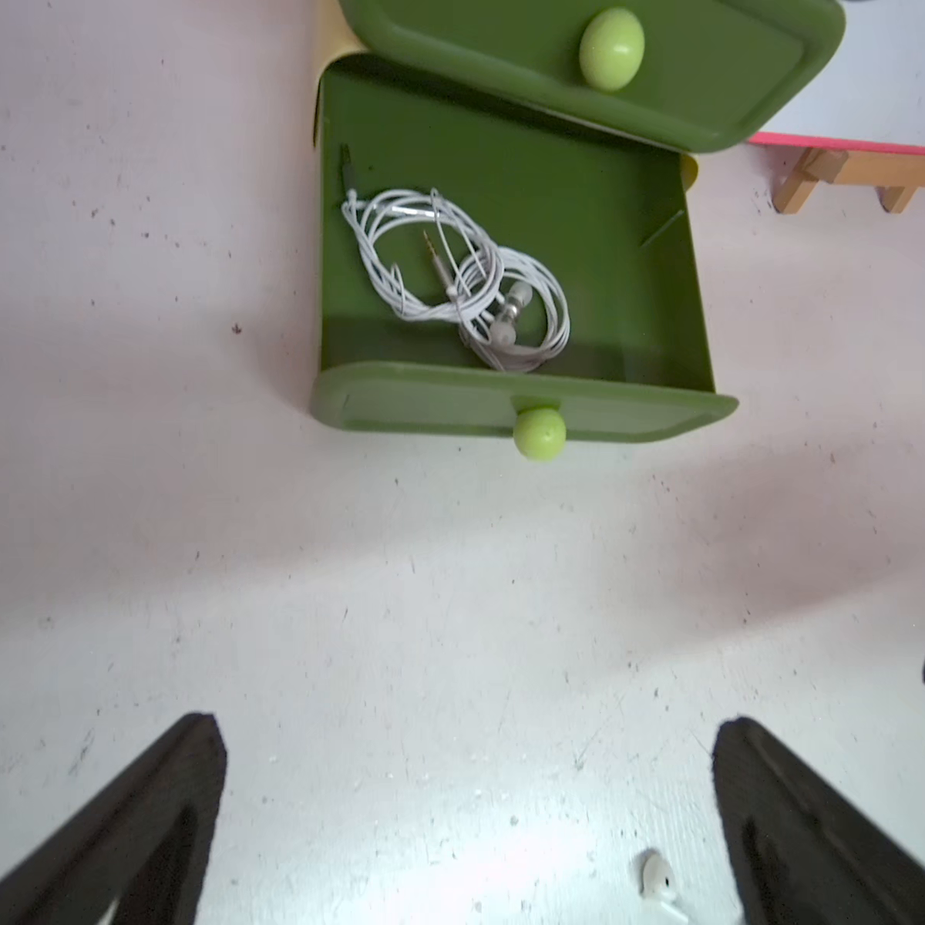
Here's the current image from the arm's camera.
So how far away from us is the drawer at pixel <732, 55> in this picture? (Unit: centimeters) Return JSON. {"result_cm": 20.9}
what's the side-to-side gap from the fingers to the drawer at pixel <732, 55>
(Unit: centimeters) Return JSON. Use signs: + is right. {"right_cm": 10.2}
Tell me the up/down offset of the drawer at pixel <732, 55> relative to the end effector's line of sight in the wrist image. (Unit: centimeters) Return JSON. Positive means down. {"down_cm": -12.8}
